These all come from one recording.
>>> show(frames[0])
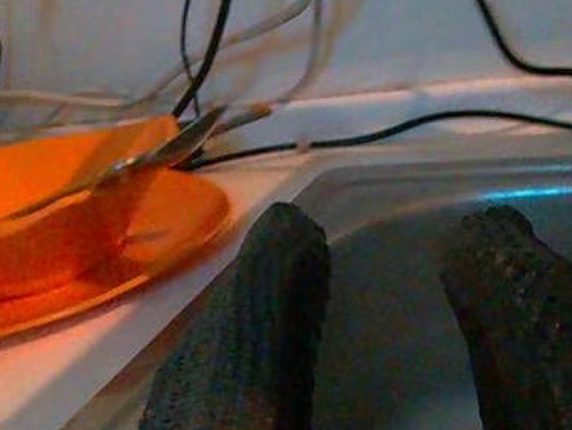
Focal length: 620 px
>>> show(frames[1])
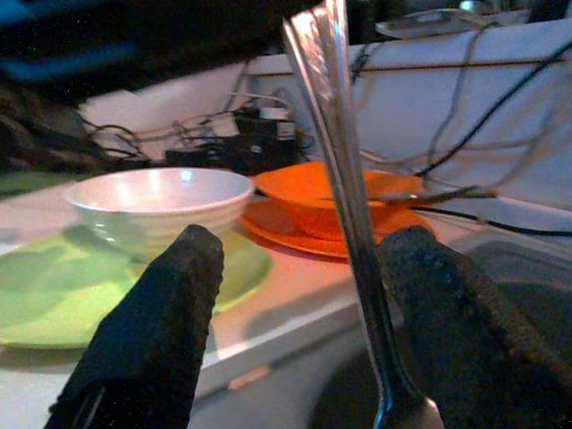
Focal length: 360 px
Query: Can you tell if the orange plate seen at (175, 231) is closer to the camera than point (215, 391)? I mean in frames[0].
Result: no
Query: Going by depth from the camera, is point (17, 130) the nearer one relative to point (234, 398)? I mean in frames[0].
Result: no
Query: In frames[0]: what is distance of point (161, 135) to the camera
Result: roughly 15.8 inches
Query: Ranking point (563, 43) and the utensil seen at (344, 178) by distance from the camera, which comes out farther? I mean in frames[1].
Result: point (563, 43)
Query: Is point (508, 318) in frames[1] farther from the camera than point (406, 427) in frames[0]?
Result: no
